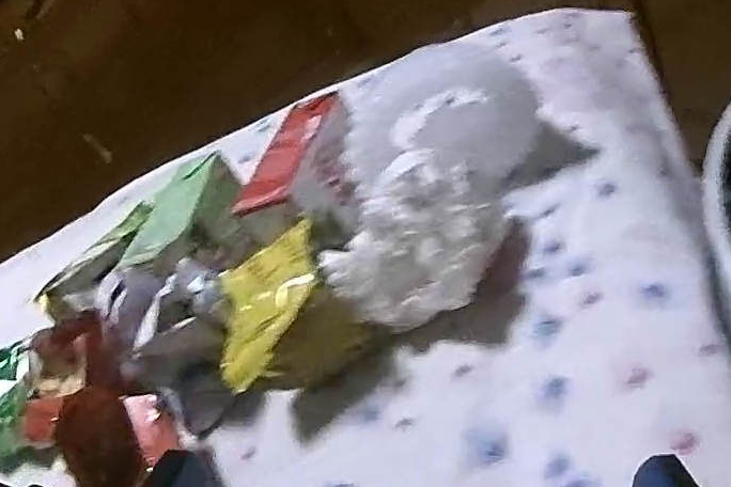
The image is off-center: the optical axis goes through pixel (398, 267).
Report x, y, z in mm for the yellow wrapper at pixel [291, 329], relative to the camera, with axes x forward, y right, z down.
[225, -43, 15]
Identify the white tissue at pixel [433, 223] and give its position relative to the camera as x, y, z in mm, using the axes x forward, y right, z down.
[223, 6, -21]
